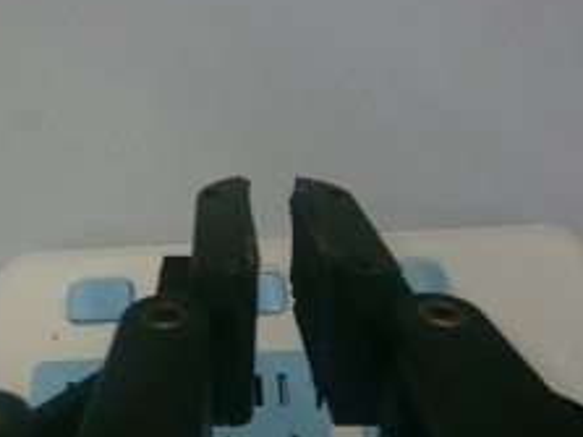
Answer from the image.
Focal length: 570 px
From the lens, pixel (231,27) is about 22.5 cm away.
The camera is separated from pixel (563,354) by 15.3 cm.
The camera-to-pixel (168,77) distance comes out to 21.5 cm.
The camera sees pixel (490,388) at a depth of 6.5 cm.
